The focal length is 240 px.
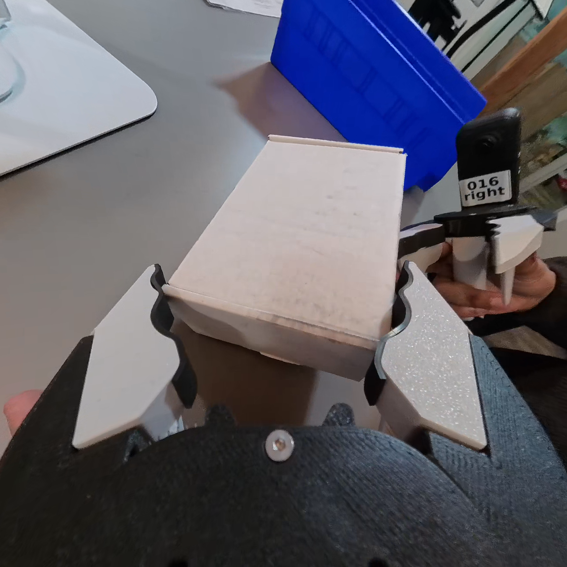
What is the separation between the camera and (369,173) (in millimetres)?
153

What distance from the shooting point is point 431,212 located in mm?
370

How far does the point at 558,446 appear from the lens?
0.227m

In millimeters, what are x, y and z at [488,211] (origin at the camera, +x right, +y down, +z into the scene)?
(187, -66, 218)

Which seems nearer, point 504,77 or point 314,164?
point 314,164

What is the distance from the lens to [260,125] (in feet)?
0.884

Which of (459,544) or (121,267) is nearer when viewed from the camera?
(459,544)

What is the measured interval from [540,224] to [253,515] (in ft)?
0.736

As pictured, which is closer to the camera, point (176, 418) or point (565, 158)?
point (176, 418)

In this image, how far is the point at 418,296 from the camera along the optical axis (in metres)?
0.100

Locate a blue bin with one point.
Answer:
(368, 76)

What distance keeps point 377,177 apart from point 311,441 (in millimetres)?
152

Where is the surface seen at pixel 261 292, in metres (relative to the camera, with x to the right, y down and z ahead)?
(-0.010, 0.004, 0.111)

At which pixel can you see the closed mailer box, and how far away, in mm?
(291, 242), 126 mm

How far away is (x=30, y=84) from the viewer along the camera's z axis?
0.167 m

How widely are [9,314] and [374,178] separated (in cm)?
21.4

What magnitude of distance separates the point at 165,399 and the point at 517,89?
4.606 metres

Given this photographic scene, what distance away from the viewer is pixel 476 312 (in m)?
0.230

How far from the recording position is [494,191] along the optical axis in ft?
0.768
